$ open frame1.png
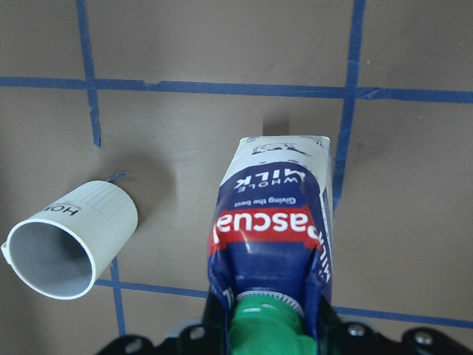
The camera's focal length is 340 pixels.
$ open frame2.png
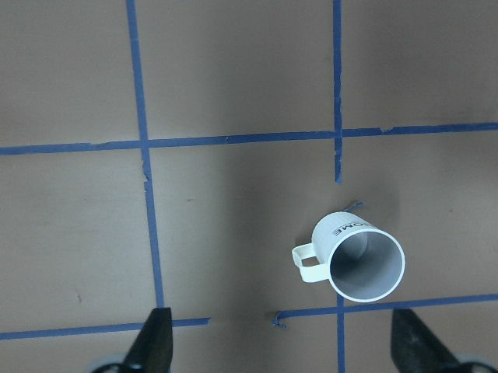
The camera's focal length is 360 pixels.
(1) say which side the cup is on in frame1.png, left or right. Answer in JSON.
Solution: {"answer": "left"}
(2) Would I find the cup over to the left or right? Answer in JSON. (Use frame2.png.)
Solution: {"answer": "right"}
